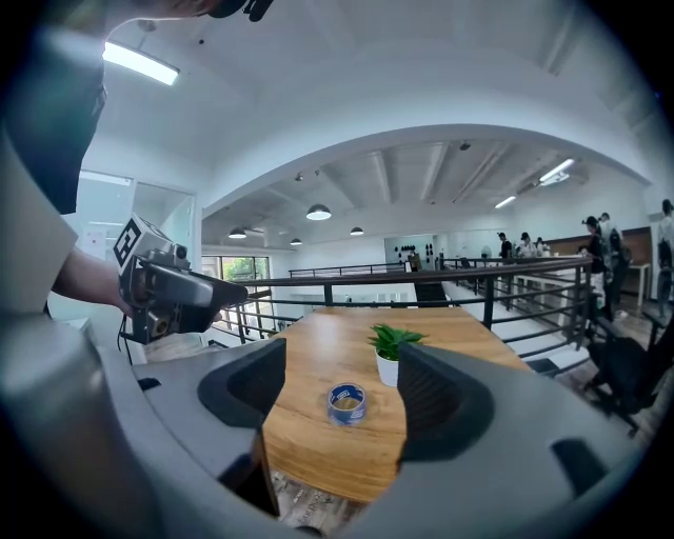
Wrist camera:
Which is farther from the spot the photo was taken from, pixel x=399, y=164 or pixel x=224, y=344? pixel x=399, y=164
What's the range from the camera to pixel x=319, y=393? approximately 0.36 m
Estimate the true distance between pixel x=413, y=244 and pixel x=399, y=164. approximately 3.66 m
